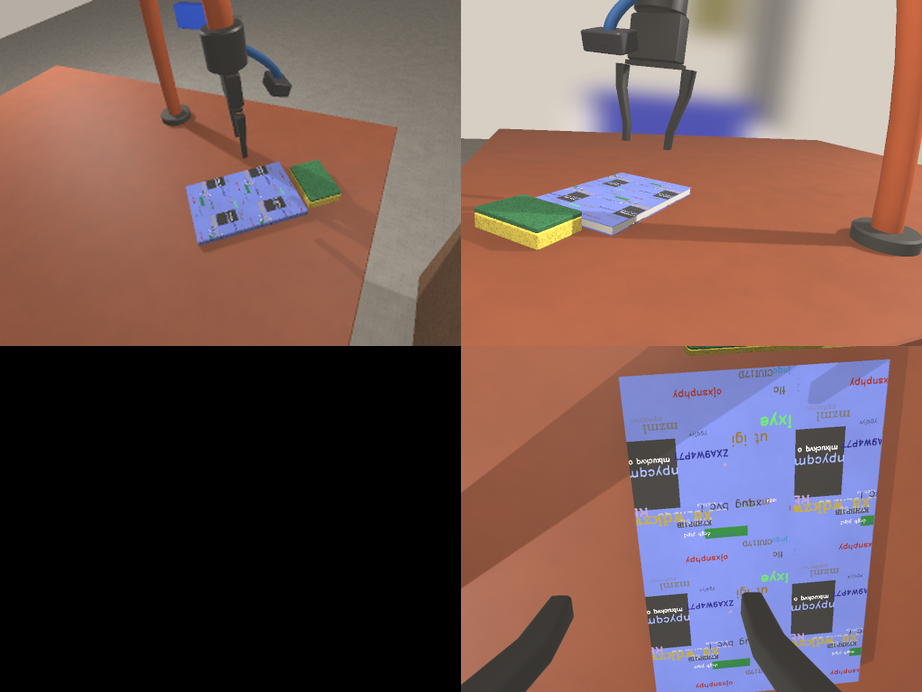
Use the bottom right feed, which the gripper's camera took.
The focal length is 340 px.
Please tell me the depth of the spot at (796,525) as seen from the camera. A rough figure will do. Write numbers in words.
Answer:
Twenty-two centimetres.
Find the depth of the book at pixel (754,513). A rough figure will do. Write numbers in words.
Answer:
Twenty-two centimetres.
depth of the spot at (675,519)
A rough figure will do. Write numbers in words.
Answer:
Twenty-one centimetres.
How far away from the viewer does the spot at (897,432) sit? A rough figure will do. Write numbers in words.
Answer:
Twenty-two centimetres.
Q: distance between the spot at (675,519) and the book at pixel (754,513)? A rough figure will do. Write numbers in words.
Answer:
Five centimetres.
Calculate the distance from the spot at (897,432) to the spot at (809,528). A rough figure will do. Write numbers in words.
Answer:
Eight centimetres.
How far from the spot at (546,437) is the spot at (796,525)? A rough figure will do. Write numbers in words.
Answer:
Seventeen centimetres.
